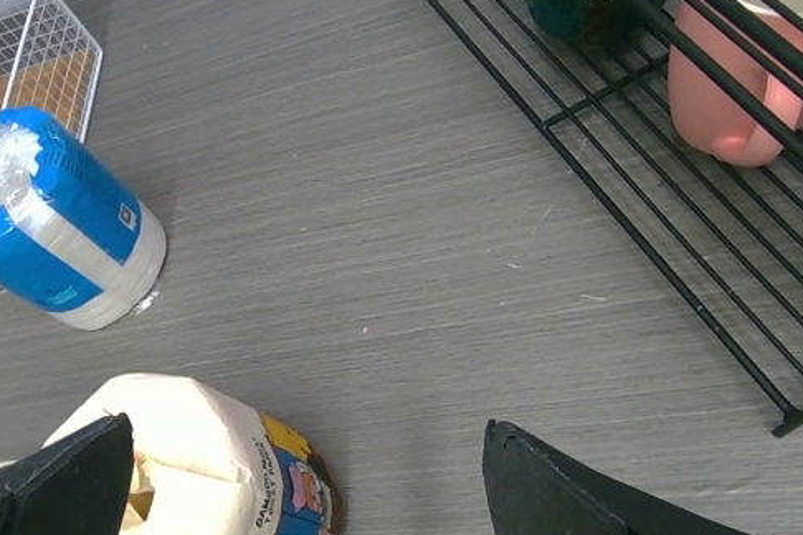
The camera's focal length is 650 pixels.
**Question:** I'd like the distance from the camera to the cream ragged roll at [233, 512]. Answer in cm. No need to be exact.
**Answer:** approx. 26 cm

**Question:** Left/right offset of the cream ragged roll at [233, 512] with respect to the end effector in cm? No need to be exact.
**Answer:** left: 3 cm

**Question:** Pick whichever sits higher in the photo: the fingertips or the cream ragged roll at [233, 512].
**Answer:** the fingertips

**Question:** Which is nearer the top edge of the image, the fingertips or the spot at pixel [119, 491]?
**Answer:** the fingertips

